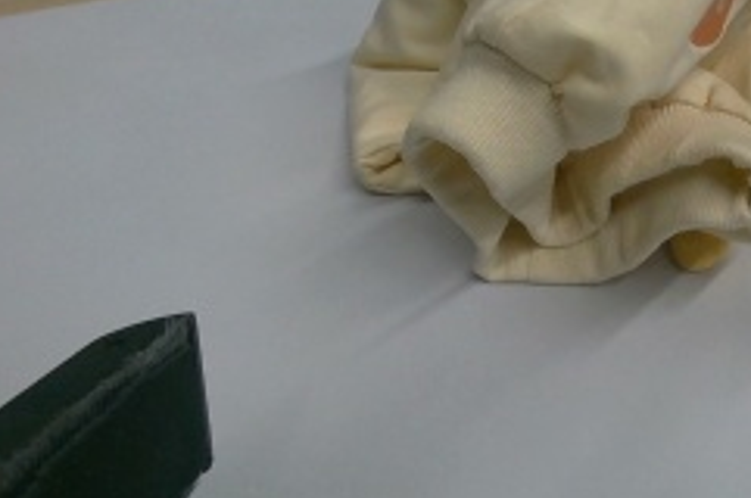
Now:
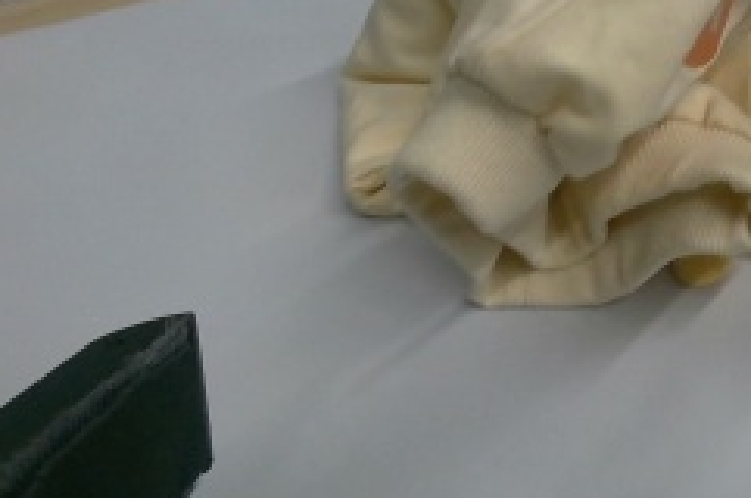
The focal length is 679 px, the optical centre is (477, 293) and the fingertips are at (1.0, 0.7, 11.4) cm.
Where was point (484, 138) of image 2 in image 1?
[499, 102]
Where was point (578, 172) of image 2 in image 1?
[585, 143]
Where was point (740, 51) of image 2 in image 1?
[741, 41]
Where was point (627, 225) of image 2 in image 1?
[630, 204]
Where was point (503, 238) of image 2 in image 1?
[511, 208]
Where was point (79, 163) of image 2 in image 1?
[87, 137]
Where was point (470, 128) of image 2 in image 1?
[486, 92]
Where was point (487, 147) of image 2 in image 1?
[502, 111]
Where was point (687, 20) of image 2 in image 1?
out of view
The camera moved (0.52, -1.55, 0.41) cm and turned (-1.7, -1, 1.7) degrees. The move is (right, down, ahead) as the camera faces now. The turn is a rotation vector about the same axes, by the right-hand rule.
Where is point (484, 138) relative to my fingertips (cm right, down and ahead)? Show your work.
Same point in image 1: (499, 102)
Lens distortion: small
Without the rotation = (499, 102) rotated by (1.7, 1, -1.7) degrees = (505, 79)
Disparity in y = 79 - 138 = -59 px
Pixels from centre = 79 - 293 = -214 px
Depth = (focal length * move down - pixels from centre * move ahead) / disparity = (679 * (-1.55) - (-214) * 0.41) / (-59) = (-1052.45 - (-87.74)) / (-59) = -964.71 / (-59) = 16.4 cm
Right of the camera = (x - centre x) * depth / focal length = (484 - 477) * 16.4 / 679 = 0.2 cm
Down from the camera = (y - centre y) * depth / focal length = (138 - 293) * 16.4 / 679 = -3.7 cm
Offset = (right, down, depth) - fingertips = (0.2, -3.7, 16.4) - (1.0, 0.7, 11.4) = (-0.8, -4.4, 5.0) cm
Would the fingertips close on that exact spot? no
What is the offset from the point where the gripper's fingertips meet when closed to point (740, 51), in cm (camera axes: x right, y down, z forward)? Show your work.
Same point in image 1: (741, 41)
Lens distortion: small
Without the rotation = (741, 41) rotated by (1.7, 1, -1.7) degrees = (750, 8)
Disparity in y = 8 - 51 = -43 px
Pixels from centre = 8 - 293 = -285 px
Depth = (focal length * move down - pixels from centre * move ahead) / disparity = (679 * (-1.55) - (-285) * 0.41) / (-43) = (-1052.45 - (-116.85)) / (-43) = -935.6 / (-43) = 21.8 cm
Right of the camera = (x - centre x) * depth / focal length = (740 - 477) * 21.8 / 679 = 8.4 cm
Down from the camera = (y - centre y) * depth / focal length = (51 - 293) * 21.8 / 679 = -7.8 cm
Offset = (right, down, depth) - fingertips = (8.4, -7.8, 21.8) - (1.0, 0.7, 11.4) = (7.4, -8.5, 10.4) cm
Would the fingertips close on that exact spot? no
